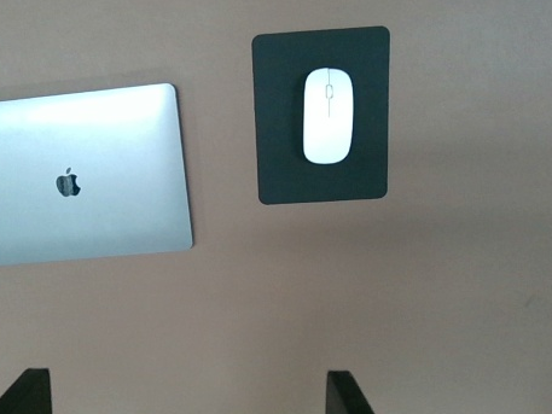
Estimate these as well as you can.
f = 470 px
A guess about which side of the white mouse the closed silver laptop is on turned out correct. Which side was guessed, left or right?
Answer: left
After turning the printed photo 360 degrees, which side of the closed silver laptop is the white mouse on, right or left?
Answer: right
